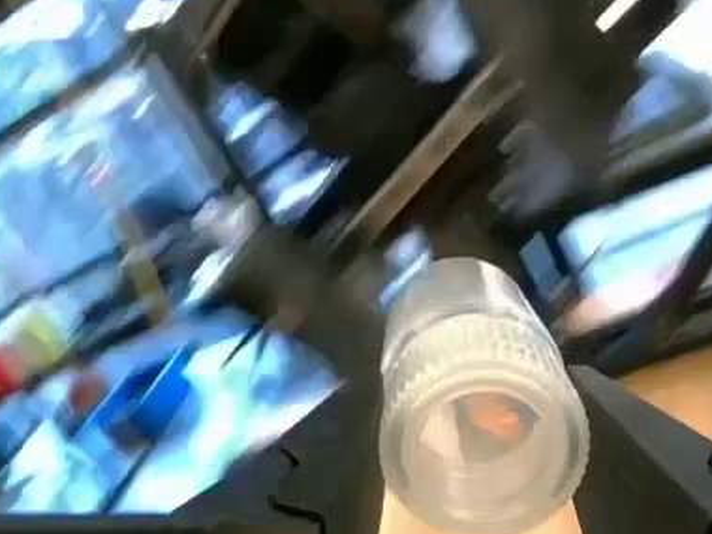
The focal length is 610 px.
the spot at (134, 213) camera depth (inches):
139
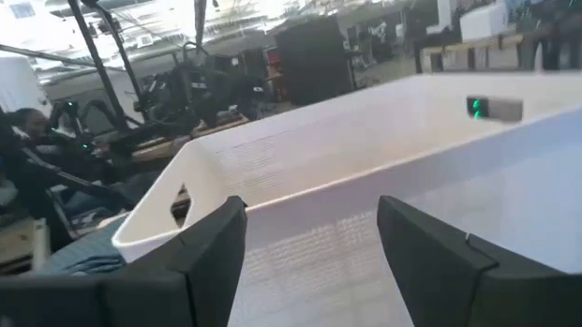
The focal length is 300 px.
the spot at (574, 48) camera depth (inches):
102
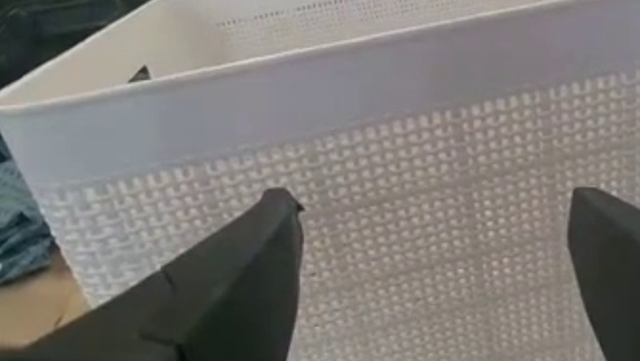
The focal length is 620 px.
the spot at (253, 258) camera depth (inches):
3
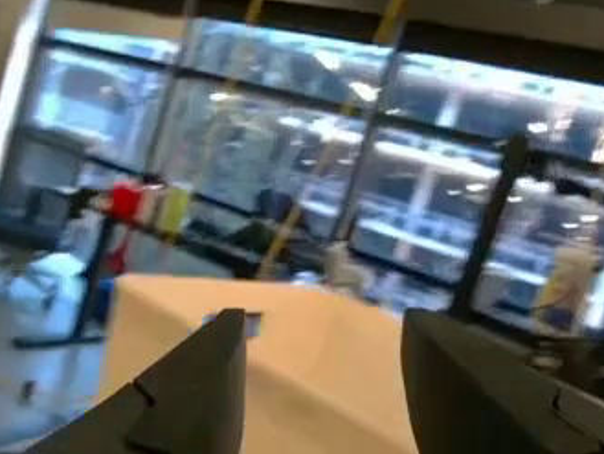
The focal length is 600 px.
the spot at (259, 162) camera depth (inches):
159
